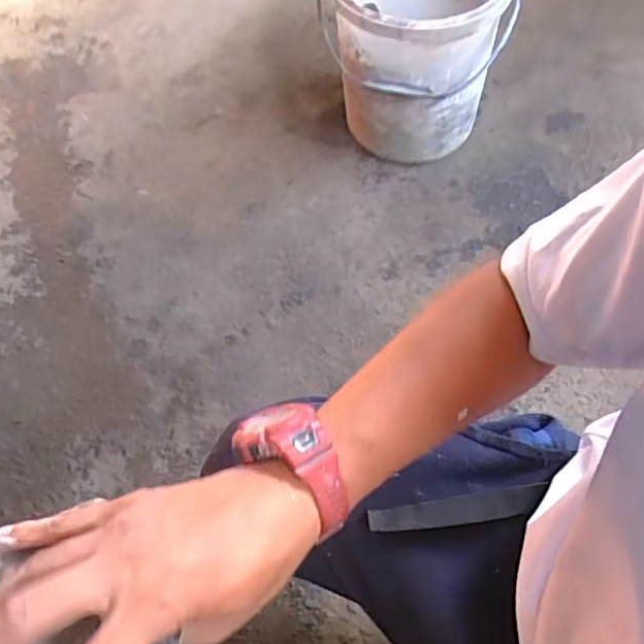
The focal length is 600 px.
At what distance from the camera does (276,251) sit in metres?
1.112

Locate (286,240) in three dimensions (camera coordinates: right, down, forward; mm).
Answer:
(-63, -144, 1116)

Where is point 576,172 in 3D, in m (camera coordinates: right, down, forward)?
(0.472, -0.273, 1.118)

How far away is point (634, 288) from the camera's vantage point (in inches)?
12.08

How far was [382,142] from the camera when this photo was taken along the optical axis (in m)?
1.167

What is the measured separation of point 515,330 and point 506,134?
0.936m

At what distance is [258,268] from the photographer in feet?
3.597

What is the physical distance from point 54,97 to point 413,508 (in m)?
1.189

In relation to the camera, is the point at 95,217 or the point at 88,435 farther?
the point at 95,217

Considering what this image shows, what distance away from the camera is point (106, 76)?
1342 millimetres

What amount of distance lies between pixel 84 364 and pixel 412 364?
0.788 meters

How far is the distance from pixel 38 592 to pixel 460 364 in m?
0.263

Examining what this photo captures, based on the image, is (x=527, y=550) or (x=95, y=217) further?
(x=95, y=217)

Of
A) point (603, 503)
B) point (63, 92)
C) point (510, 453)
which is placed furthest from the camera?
point (63, 92)

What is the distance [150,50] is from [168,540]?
4.179 ft

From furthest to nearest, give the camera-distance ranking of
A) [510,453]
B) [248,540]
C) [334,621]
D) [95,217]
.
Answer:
[95,217], [334,621], [510,453], [248,540]

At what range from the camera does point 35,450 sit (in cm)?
94.8

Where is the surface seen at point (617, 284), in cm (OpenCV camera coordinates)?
(15.8, -2.0, 31.7)

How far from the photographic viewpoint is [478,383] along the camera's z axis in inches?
15.44

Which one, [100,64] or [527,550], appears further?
[100,64]

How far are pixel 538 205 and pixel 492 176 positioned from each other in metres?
0.105

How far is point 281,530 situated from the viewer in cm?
31.4

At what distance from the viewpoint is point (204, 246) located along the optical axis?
3.741ft
